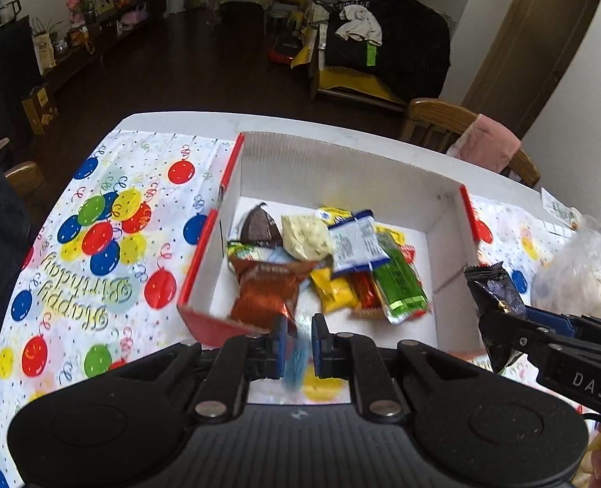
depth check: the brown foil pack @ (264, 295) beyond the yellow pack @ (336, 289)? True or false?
False.
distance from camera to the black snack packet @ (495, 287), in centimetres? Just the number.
16.9
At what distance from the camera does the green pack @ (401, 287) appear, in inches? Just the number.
11.5
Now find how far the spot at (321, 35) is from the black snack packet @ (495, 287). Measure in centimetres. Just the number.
181.4
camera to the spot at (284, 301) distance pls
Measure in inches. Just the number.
10.3
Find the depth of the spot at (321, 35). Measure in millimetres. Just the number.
1459
